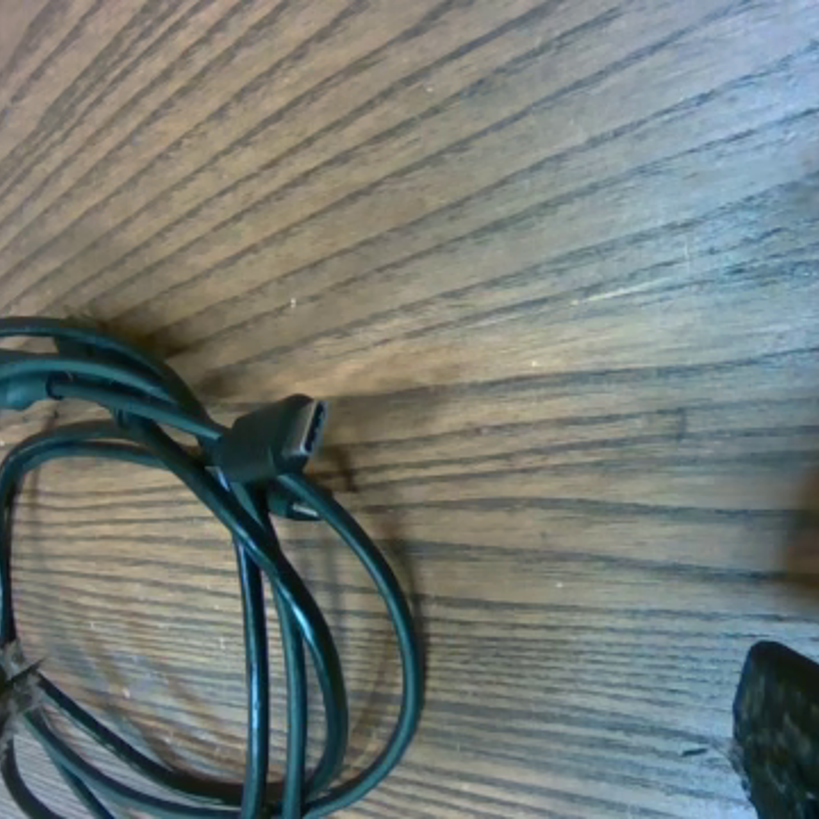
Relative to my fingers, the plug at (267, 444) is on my left.
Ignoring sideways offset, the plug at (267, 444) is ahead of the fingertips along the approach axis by 4.6 centimeters.
